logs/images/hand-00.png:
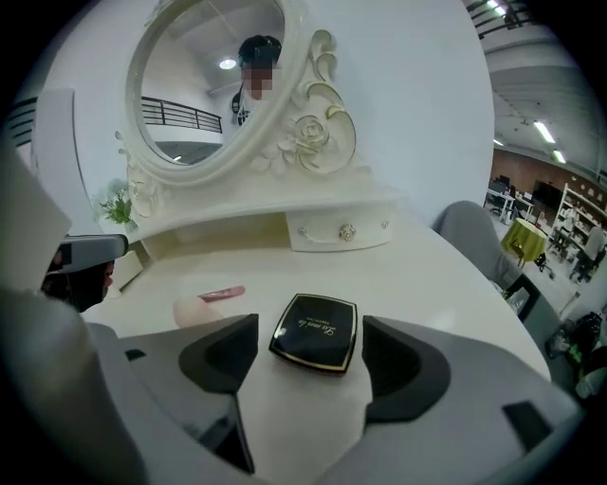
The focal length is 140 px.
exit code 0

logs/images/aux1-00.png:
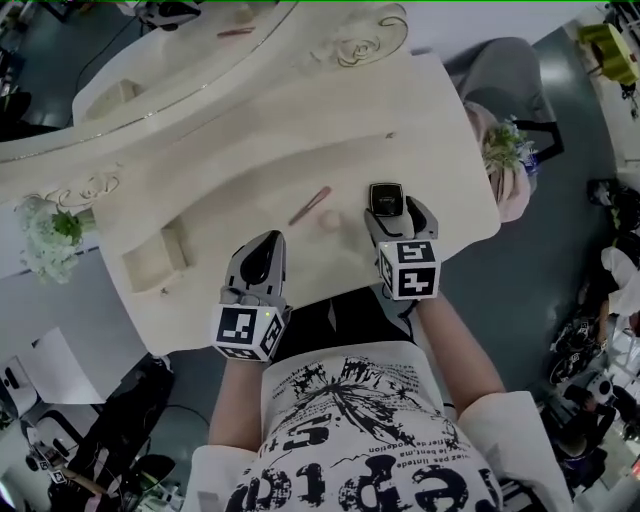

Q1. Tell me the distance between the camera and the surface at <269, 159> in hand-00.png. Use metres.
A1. It's about 0.250 meters away.

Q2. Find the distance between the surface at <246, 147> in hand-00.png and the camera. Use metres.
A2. Somewhere near 0.229 meters.

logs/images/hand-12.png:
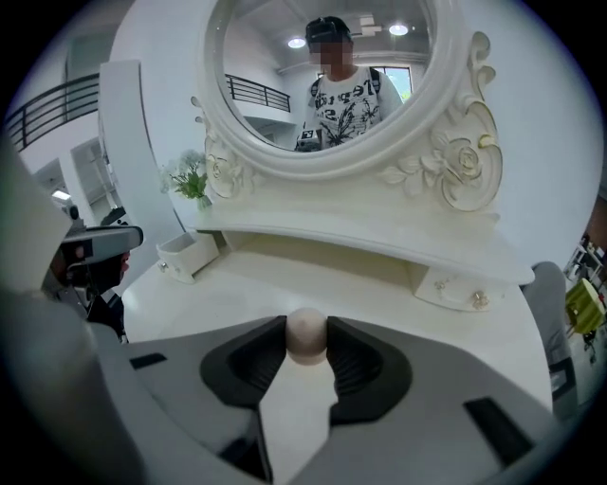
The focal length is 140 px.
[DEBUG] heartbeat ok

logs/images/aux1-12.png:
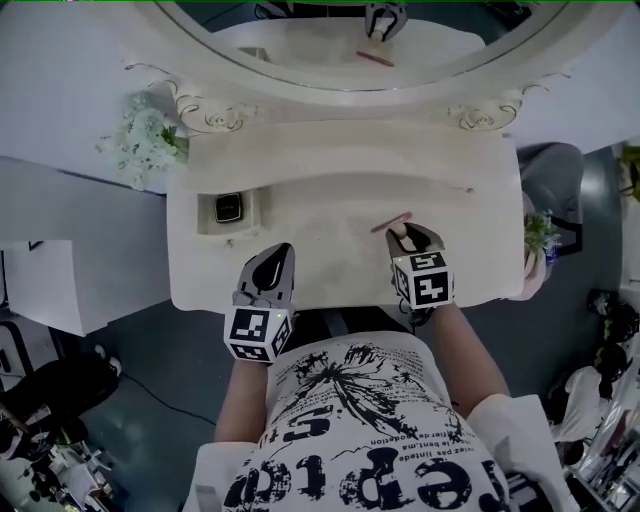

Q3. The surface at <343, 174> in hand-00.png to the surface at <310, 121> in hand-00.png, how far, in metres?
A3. Straight line: 0.114 meters.

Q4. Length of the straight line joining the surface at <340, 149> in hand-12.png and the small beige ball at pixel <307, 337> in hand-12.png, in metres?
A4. ~0.260 meters

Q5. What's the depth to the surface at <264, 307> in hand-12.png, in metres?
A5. 0.206 meters, roughly.

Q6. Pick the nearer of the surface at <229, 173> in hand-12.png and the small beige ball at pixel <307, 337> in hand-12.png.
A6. The small beige ball at pixel <307, 337> in hand-12.png, by the look of it.

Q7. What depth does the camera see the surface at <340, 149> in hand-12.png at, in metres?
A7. 0.208 meters.

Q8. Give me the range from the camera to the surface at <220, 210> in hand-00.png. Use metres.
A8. It's roughly 0.203 meters from the lens.

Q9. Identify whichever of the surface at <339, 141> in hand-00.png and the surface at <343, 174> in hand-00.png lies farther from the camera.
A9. Farther: the surface at <343, 174> in hand-00.png

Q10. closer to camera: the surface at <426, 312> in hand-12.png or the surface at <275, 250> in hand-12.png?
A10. Closer: the surface at <426, 312> in hand-12.png

